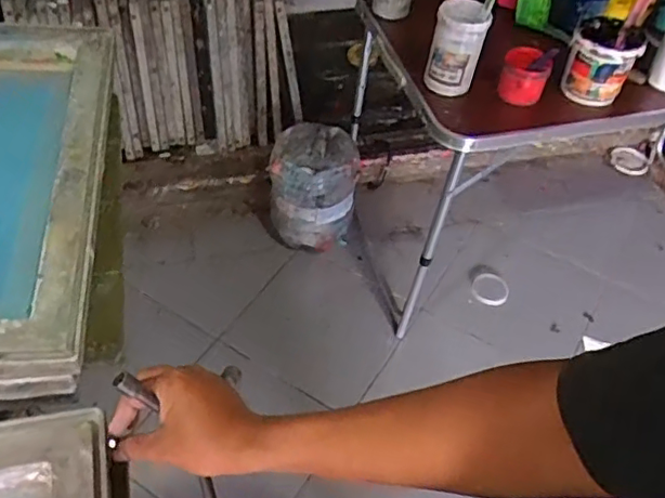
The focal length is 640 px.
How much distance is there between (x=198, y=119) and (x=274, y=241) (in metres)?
0.441

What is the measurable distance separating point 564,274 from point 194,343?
1085mm

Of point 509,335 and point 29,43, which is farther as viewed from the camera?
point 509,335

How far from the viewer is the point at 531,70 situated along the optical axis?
3.870 feet

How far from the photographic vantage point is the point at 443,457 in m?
0.424

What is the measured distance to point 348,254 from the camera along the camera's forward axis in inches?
71.61

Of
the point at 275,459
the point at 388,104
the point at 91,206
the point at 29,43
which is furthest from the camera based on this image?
the point at 388,104

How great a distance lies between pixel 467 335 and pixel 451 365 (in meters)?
0.094

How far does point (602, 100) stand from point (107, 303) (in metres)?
1.021

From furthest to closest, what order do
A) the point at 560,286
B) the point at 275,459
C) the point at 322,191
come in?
1. the point at 560,286
2. the point at 322,191
3. the point at 275,459

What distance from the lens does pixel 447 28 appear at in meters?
1.153

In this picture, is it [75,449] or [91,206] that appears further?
[91,206]

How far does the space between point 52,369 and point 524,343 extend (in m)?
1.572

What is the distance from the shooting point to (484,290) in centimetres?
182.0

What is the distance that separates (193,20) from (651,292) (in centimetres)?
146.6

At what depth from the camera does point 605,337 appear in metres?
1.812

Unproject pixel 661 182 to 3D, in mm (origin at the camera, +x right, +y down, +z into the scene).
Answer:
(1061, -214, 2124)

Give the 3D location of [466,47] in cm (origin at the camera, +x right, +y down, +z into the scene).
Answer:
(24.4, -37.0, 119.2)

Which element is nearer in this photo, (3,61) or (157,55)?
(3,61)

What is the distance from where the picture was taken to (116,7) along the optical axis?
1571 mm

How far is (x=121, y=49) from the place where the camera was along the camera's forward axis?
1.666 metres

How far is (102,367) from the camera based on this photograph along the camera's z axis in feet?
1.891

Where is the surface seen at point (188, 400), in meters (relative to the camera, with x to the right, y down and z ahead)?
(-0.109, 0.115, 0.478)
